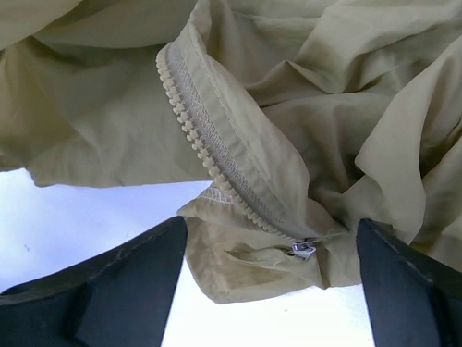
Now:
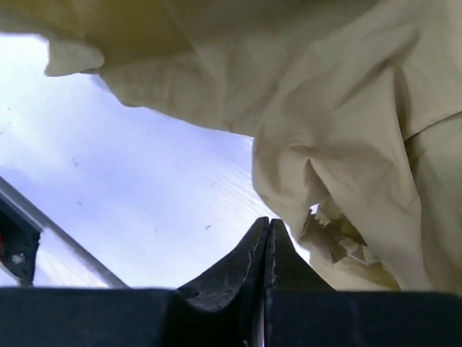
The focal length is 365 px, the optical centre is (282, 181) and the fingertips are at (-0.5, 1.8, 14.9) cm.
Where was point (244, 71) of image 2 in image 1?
[110, 134]
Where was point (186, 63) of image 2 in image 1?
[78, 140]
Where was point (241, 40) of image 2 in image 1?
[103, 111]
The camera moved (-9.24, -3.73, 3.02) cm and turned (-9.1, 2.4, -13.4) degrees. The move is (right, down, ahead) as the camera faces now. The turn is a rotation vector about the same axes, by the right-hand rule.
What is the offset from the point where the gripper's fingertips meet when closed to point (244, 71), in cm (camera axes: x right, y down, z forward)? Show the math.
Match in image 1: (110, 134)
Lens distortion: small
Without the rotation = (110, 134) rotated by (9.1, -2.4, 13.4) degrees = (107, 28)
Disparity in x = 107 - 244 = -137 px
Pixels from centre = 107 - 282 = -175 px
Depth = (focal length * move right - pixels from centre * move ahead) / disparity = (365 * (-9.24) - (-175) * 3.02) / (-137) = (-3372.6 - (-528.5)) / (-137) = -2844.1 / (-137) = 20.8 cm
Right of the camera = (x - centre x) * depth / focal length = (244 - 282) * 20.8 / 365 = -2.2 cm
Down from the camera = (y - centre y) * depth / focal length = (71 - 181) * 20.8 / 365 = -6.3 cm
Offset = (right, down, depth) - fingertips = (-2.2, -6.3, 20.8) - (-0.5, 1.8, 14.9) = (-1.7, -8.1, 5.9) cm
Between the fingers? no
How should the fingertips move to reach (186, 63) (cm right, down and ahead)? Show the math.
Match in image 1: (78, 140)
Lens distortion: small
Without the rotation = (78, 140) rotated by (9.1, -2.4, 13.4) degrees = (72, 26)
Disparity in x = 72 - 186 = -114 px
Pixels from centre = 72 - 282 = -210 px
Depth = (focal length * move right - pixels from centre * move ahead) / disparity = (365 * (-9.24) - (-210) * 3.02) / (-114) = (-3372.6 - (-634.2)) / (-114) = -2738.4 / (-114) = 24.0 cm
Right of the camera = (x - centre x) * depth / focal length = (186 - 282) * 24.0 / 365 = -6.3 cm
Down from the camera = (y - centre y) * depth / focal length = (63 - 181) * 24.0 / 365 = -7.8 cm
Offset = (right, down, depth) - fingertips = (-6.3, -7.8, 24.0) - (-0.5, 1.8, 14.9) = (-5.8, -9.6, 9.1) cm
Between the fingers? no
